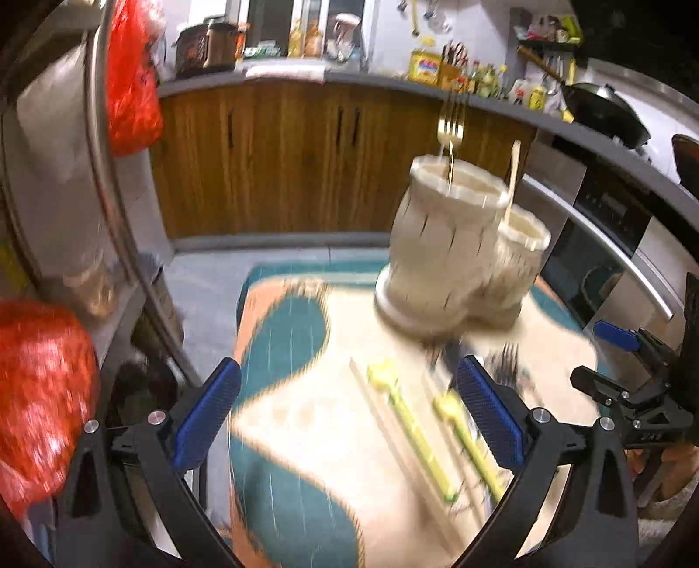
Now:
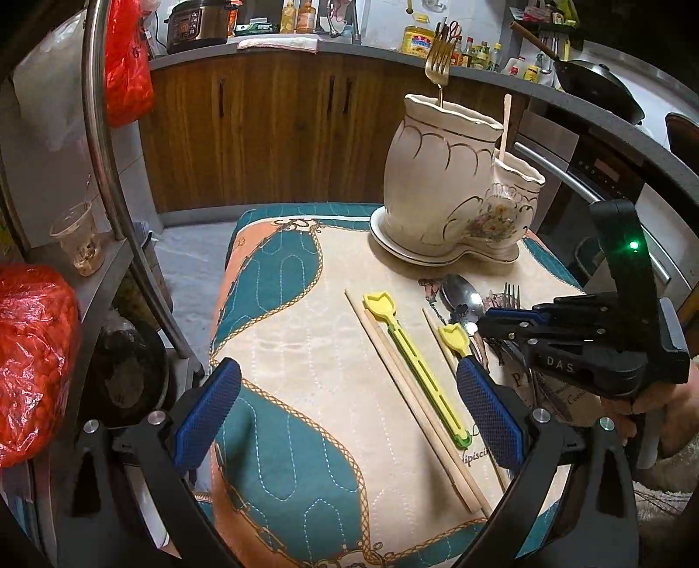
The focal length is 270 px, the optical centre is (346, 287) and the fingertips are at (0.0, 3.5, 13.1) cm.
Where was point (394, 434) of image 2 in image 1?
[390, 492]
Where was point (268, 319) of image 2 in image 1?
[280, 389]
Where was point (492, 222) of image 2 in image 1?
[494, 289]
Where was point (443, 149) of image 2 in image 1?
[448, 229]
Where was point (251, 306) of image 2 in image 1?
[263, 375]
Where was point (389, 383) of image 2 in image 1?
[387, 449]
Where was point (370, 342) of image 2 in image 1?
[371, 411]
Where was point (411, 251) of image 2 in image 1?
[415, 317]
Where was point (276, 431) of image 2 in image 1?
[288, 487]
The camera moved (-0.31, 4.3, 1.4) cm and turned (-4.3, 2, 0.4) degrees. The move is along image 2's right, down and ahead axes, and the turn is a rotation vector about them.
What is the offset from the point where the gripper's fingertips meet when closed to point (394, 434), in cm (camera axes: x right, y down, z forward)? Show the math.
Same point in image 1: (390, 492)
Lens distortion: too large to triangulate
Depth by eye ≈ 14.5 cm
Right of the camera ≈ 2.9 cm
Down from the camera ≈ 9.0 cm
From the fingertips = (right, down, depth) - fingertips = (2.9, 9.0, 14.5) - (0.0, 3.5, 13.1) = (2.9, 5.5, 1.4) cm
Between the fingers? no
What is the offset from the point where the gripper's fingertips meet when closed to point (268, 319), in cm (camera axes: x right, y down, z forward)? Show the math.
Same point in image 1: (280, 389)
Lens distortion: too large to triangulate
Depth by eye ≈ 19.0 cm
Right of the camera ≈ -5.7 cm
Down from the camera ≈ 2.4 cm
From the fingertips = (right, down, depth) - fingertips = (-5.7, 2.4, 19.0) - (0.0, 3.5, 13.1) = (-5.7, -1.1, 5.9) cm
Between the fingers? no
